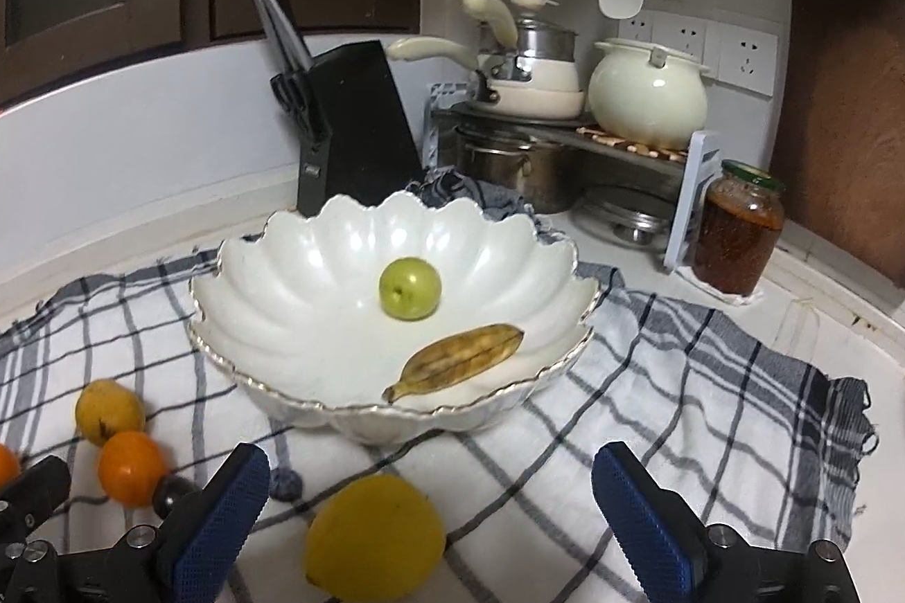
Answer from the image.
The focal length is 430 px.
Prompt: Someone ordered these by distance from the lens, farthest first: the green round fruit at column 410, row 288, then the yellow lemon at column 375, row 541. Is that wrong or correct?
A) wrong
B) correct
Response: B) correct

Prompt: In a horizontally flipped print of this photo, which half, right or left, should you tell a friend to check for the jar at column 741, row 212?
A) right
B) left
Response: B) left

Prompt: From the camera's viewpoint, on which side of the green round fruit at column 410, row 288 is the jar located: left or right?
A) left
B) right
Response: B) right

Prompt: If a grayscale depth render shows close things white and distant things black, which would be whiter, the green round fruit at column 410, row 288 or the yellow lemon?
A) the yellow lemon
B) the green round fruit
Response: A) the yellow lemon

